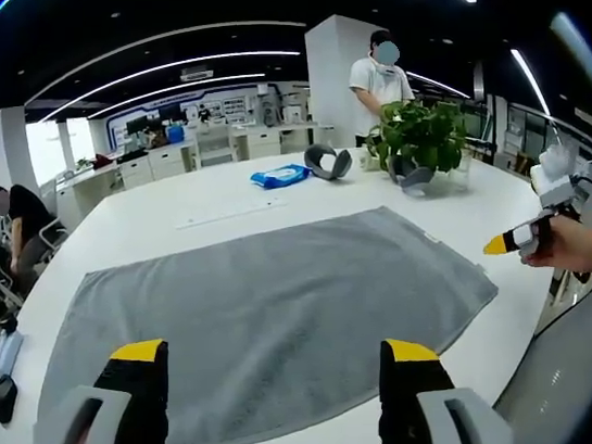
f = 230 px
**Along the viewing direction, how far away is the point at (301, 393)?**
17.2 cm.

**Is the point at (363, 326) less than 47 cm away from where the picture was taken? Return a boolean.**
True

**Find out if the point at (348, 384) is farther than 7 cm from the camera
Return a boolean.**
True

